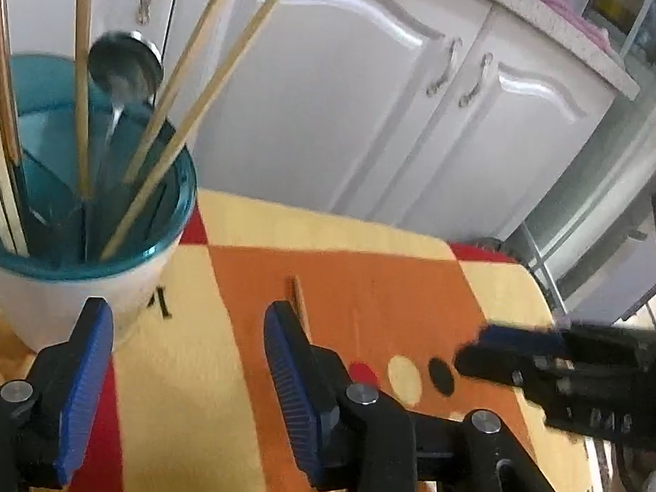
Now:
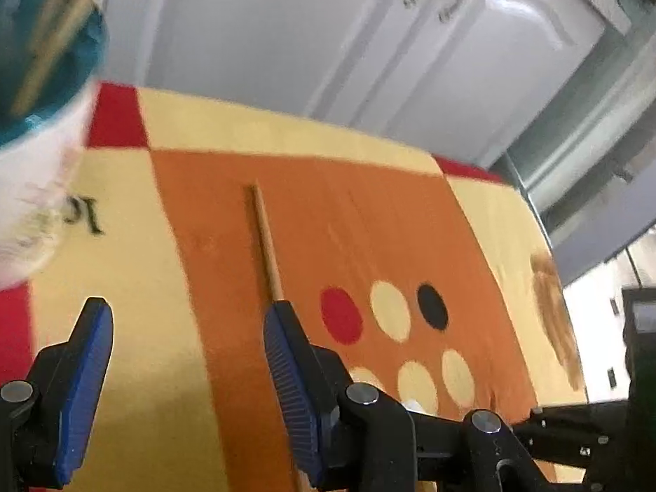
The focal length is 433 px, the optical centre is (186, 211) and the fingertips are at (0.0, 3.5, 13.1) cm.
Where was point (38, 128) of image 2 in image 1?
[153, 256]
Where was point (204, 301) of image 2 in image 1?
[252, 375]
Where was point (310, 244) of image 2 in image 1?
[339, 327]
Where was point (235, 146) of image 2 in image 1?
[278, 243]
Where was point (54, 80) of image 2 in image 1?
[151, 205]
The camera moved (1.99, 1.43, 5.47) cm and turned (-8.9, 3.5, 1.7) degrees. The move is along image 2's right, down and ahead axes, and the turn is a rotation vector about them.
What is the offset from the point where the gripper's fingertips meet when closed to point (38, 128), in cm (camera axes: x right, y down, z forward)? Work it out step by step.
Match in image 1: (153, 256)
Lens distortion: too large to triangulate
Estimated depth ~ 11.9 cm
Right of the camera ~ -4.3 cm
Down from the camera ~ -2.4 cm
From the fingertips = (right, down, depth) - fingertips = (-4.3, -2.4, 11.9) - (0.0, 3.5, 13.1) = (-4.3, -5.9, -1.2) cm
Between the fingers? no
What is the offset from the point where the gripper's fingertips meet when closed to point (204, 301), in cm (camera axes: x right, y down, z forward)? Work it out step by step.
Match in image 1: (252, 375)
Lens distortion: too large to triangulate
Estimated depth ~ 22.4 cm
Right of the camera ~ 1.0 cm
Down from the camera ~ 4.8 cm
From the fingertips = (right, down, depth) - fingertips = (1.0, 4.8, 22.4) - (0.0, 3.5, 13.1) = (1.0, 1.3, 9.3) cm
Between the fingers? no
